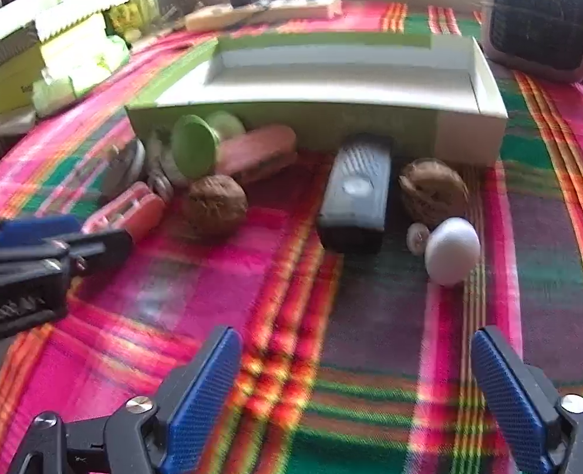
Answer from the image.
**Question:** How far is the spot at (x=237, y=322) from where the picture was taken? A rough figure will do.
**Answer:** Roughly 14cm

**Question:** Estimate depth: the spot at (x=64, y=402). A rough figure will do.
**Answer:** Roughly 12cm

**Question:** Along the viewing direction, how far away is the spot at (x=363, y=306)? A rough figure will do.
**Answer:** Roughly 13cm

